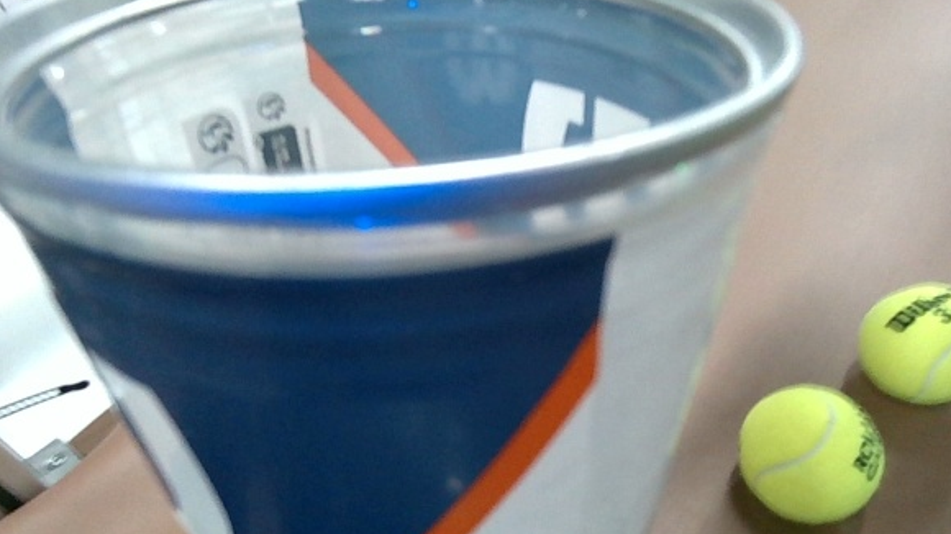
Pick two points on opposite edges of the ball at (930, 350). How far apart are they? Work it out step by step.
Actual size ≈ 7.0 cm
Opposite edges: (930, 284), (930, 403)
Apparent size = 403 − 284 = 119 px
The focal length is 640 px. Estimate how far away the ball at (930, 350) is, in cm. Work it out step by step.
Distance = focal length × actual size ÷ apparent size = 640 × 7.0 ÷ 119 = 37.6 cm
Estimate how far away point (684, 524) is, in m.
0.346
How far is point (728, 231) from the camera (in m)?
0.078
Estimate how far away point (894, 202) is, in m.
0.526
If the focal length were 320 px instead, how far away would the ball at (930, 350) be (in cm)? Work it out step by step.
Distance = focal length × actual size ÷ apparent size = 320 × 7.0 ÷ 119 = 18.8 cm
